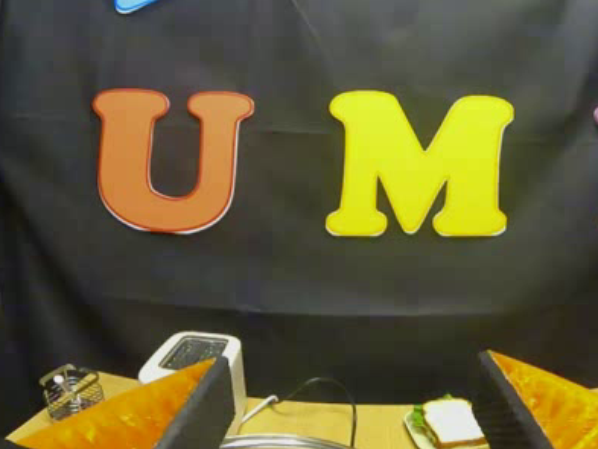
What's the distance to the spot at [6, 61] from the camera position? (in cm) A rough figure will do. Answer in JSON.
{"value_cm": 85}
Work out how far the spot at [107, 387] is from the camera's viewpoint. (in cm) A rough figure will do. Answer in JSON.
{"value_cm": 83}
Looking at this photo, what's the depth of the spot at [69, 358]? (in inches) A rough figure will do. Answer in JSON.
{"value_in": 37}
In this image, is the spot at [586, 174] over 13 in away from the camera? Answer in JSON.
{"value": true}
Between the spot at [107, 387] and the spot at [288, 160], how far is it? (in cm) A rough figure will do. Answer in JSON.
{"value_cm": 60}
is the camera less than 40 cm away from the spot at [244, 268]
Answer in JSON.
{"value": false}
